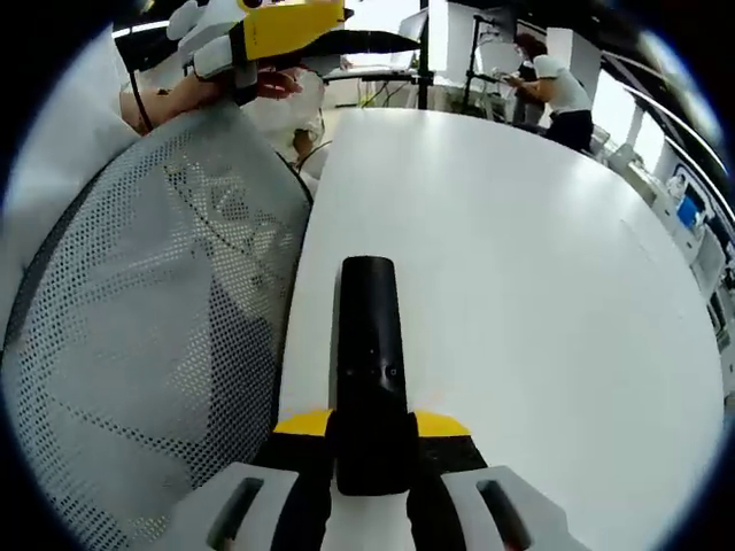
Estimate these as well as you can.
Depth estimate for pixel x=204, y=277, please.
12.7 cm from the camera.
Estimate the distance between the camera and pixel x=539, y=261.
Depth: 19.5 cm.
Can you estimate how far pixel x=338, y=409 is from pixel x=530, y=119?
Straight line: 258.7 cm.
